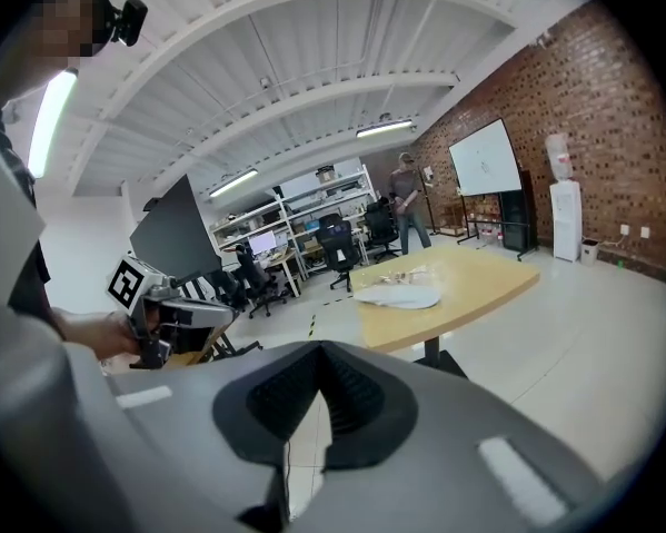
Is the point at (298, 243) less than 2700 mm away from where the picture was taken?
No

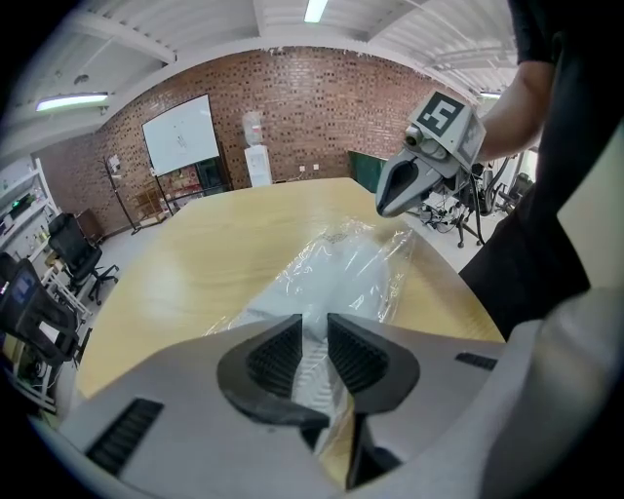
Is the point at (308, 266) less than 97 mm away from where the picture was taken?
No

